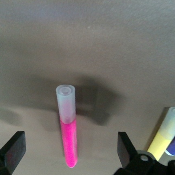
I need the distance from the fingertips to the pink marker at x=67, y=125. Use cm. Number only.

2.9

